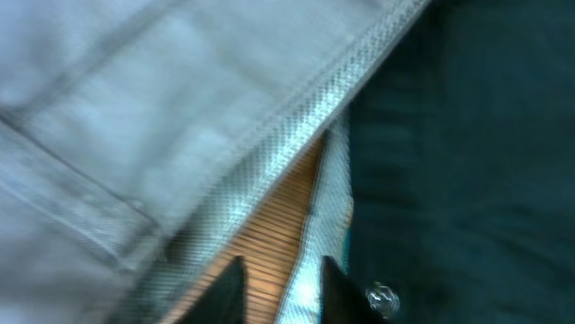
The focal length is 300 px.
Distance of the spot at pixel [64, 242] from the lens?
~6.4 cm
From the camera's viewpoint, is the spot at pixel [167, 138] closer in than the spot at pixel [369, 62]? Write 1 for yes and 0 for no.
1
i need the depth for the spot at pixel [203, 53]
~8.2 cm
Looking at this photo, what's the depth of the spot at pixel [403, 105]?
~15.9 cm
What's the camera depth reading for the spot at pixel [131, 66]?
~7.5 cm
